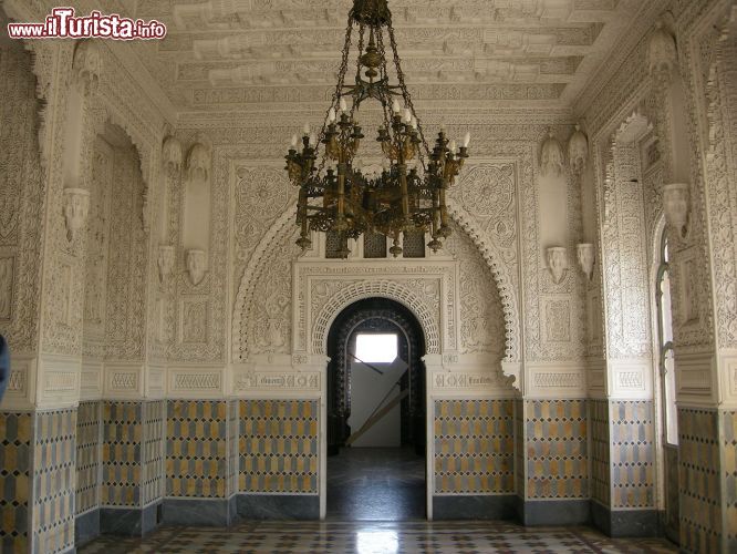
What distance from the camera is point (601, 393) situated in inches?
237

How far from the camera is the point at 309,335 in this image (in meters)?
6.80

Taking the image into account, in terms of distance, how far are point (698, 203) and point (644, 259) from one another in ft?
6.37

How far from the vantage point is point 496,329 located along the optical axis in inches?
266

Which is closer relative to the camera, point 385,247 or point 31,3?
point 31,3

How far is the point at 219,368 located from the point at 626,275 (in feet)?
11.8

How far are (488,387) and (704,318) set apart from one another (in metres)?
2.76

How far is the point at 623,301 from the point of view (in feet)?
19.8

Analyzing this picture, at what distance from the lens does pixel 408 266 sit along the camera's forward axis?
6.87 meters

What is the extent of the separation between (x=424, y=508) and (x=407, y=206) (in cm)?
432

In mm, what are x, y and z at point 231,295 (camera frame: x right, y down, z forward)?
(-1240, 166, 6617)

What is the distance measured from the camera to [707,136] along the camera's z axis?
4.16 metres

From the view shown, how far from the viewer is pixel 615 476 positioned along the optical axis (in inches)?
229

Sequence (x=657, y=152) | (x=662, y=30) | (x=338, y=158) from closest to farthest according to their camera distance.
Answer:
(x=338, y=158) < (x=662, y=30) < (x=657, y=152)

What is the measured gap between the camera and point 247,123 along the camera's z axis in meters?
6.82

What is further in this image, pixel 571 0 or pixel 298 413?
pixel 298 413

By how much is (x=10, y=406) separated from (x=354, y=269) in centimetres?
343

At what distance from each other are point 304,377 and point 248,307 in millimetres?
830

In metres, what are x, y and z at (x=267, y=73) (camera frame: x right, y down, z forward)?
(-0.86, -1.72, 6.16)

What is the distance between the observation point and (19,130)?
445 cm

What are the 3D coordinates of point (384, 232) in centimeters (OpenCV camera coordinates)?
(9, -24, 389)

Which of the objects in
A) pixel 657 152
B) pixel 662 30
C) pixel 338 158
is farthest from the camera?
pixel 657 152
